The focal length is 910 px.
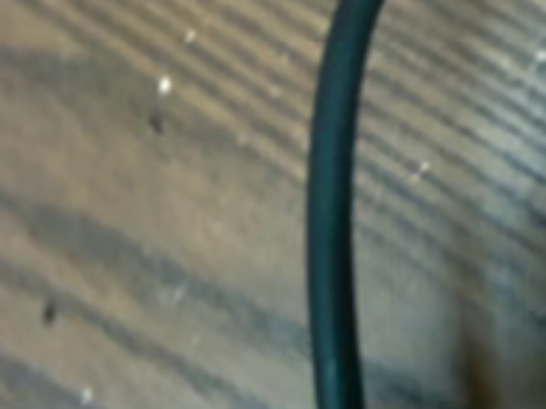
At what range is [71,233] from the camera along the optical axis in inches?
4.99

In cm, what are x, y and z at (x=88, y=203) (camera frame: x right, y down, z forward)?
(-2.4, 0.0, 12.6)

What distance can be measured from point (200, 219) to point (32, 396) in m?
0.03

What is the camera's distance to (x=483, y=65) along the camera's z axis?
10.5 cm

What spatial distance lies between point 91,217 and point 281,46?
3.4 cm

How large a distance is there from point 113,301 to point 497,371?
0.167ft

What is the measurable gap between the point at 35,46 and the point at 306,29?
4.0 centimetres

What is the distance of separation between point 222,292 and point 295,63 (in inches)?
1.18

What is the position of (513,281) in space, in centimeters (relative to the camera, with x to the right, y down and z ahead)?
(2.8, 0.9, 10.1)

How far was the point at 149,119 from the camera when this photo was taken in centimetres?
12.3

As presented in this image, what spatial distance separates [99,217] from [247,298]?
24 millimetres

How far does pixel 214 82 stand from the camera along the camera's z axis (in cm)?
11.9

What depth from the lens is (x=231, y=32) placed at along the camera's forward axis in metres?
0.12

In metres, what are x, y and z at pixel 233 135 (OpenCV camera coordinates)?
(-0.004, -0.009, 0.118)

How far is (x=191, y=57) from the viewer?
121mm

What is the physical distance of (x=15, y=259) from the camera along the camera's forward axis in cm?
13.0

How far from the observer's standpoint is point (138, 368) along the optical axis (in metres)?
0.12

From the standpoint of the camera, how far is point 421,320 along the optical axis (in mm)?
105
